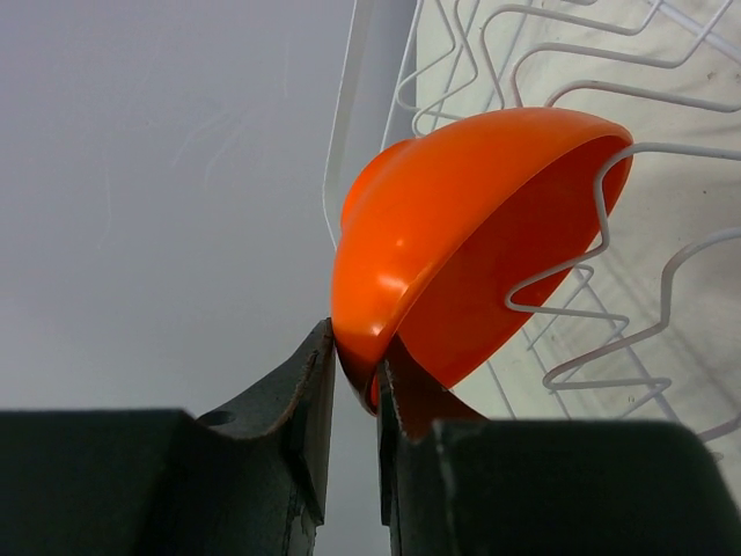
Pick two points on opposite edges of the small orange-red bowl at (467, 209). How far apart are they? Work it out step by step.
Physical size: about 9.0 cm
Opposite edges: (342, 367), (559, 109)
Size in the image = sqrt((559 - 342)^2 + (367 - 109)^2) = 337 px
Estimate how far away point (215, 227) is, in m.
0.429
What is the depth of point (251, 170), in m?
0.431
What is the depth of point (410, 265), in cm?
10.5
